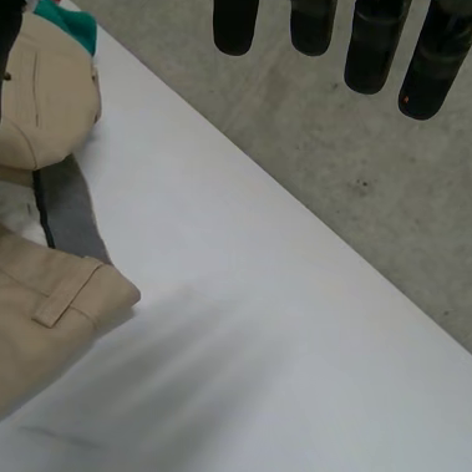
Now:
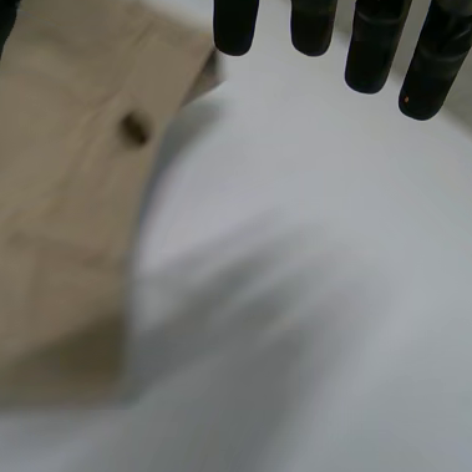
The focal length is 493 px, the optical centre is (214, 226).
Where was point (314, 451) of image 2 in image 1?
out of view
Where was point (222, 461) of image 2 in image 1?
out of view
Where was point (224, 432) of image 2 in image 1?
out of view
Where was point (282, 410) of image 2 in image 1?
out of view
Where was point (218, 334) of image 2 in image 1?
out of view
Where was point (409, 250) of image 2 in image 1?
[295, 373]
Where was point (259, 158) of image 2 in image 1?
[155, 279]
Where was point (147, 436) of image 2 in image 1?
out of view
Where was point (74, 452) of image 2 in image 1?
out of view
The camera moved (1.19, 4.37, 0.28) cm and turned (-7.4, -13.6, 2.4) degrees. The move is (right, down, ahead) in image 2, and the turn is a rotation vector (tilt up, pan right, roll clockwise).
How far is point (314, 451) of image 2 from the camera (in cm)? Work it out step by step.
Same point in image 1: out of view, so can't triangulate
Estimated depth ~ 22.8 cm
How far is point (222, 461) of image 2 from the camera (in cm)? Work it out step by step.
Same point in image 1: out of view, so can't triangulate
Estimated depth ~ 21.2 cm
